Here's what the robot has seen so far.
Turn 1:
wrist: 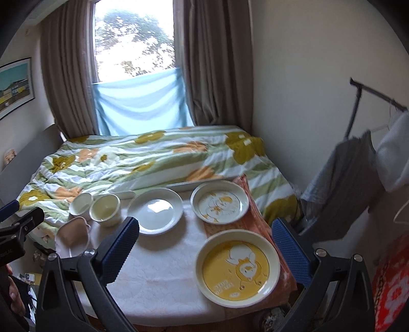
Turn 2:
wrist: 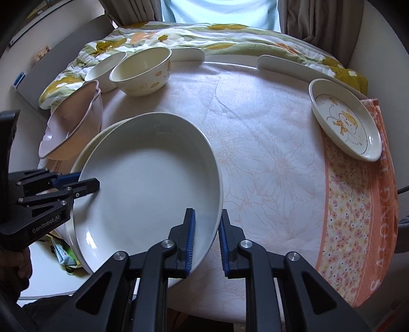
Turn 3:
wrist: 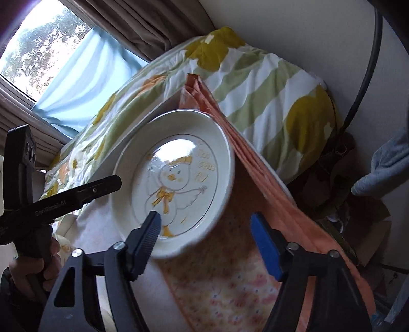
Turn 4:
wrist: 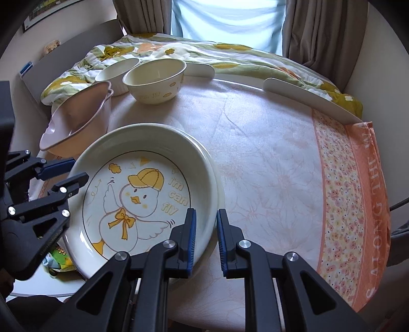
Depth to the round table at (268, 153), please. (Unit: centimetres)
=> 20.4 cm
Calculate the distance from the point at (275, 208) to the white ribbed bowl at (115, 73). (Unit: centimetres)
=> 44.1 cm
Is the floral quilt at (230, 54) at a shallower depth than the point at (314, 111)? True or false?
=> false
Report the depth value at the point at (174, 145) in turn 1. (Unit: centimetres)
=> 113.7 cm
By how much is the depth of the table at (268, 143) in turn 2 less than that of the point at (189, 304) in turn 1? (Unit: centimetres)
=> 7.6 cm
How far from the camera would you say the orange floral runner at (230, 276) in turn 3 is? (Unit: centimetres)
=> 12.5 cm
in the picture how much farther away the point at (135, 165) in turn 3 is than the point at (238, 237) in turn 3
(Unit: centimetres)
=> 8.2 cm
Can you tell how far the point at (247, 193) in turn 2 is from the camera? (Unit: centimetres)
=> 16.3 cm
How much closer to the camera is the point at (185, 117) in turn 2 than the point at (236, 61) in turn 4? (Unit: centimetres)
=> 49.8 cm
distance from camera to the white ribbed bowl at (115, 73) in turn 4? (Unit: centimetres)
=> 28.7 cm
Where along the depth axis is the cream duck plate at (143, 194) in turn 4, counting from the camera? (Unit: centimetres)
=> 15.5 cm
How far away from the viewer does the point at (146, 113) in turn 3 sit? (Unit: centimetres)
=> 53.1 cm
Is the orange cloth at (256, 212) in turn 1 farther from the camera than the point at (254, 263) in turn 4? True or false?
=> true
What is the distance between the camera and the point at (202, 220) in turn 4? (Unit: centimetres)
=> 12.7 cm
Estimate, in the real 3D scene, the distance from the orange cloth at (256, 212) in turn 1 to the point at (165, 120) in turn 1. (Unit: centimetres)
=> 144.0 cm
